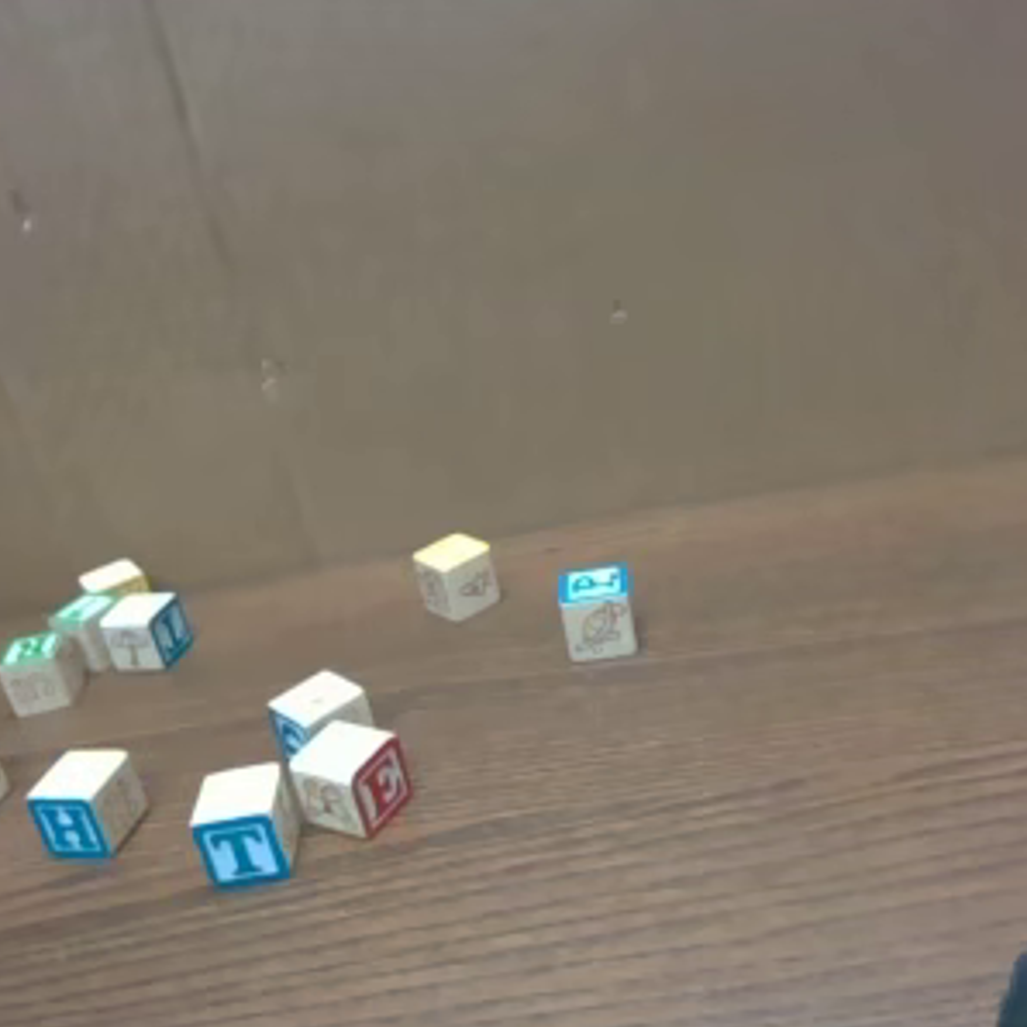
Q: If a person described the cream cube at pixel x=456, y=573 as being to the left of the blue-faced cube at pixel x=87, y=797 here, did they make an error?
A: Yes.
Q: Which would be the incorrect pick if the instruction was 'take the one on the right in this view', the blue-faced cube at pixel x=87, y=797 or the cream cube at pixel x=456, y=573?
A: The blue-faced cube.
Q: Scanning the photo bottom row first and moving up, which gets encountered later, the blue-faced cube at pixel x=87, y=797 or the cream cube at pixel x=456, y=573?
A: The cream cube.
